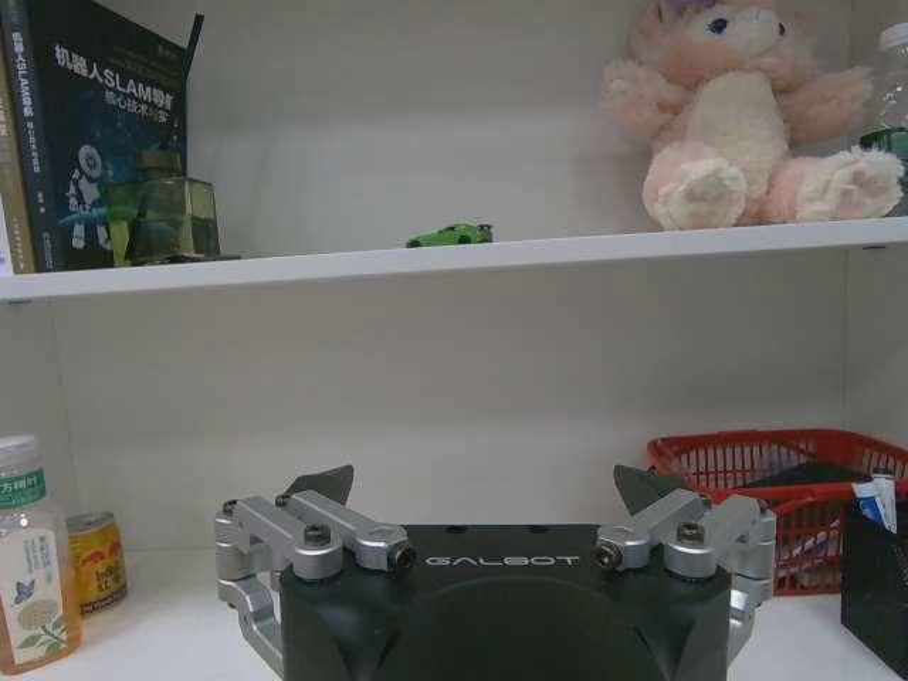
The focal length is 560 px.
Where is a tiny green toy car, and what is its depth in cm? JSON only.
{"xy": [458, 233], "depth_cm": 50.0}
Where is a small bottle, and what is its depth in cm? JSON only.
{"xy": [39, 602], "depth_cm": 49.0}
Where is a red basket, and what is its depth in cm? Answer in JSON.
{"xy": [720, 461], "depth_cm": 67.0}
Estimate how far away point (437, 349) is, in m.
0.674
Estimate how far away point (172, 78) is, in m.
0.620
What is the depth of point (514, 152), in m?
0.645
